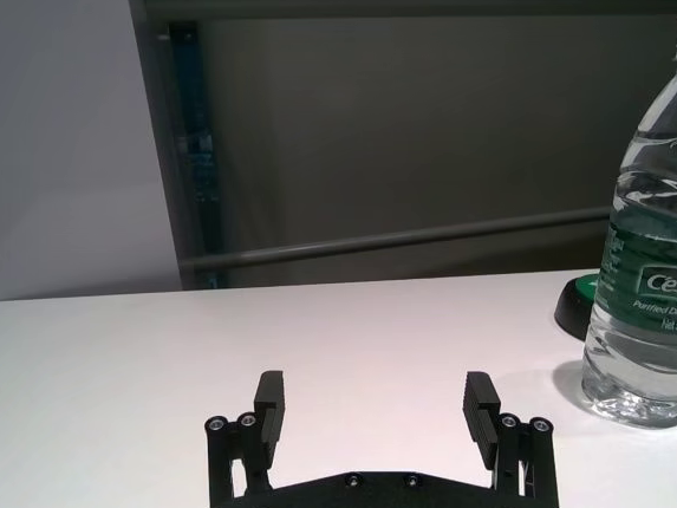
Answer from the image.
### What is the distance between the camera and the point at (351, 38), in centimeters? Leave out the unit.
72

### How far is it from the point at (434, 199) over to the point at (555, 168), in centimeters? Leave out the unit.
25

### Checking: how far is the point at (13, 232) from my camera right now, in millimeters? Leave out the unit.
423

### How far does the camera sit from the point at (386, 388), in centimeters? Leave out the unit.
30

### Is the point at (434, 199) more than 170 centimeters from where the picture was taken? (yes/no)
no

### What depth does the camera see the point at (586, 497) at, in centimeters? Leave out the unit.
22

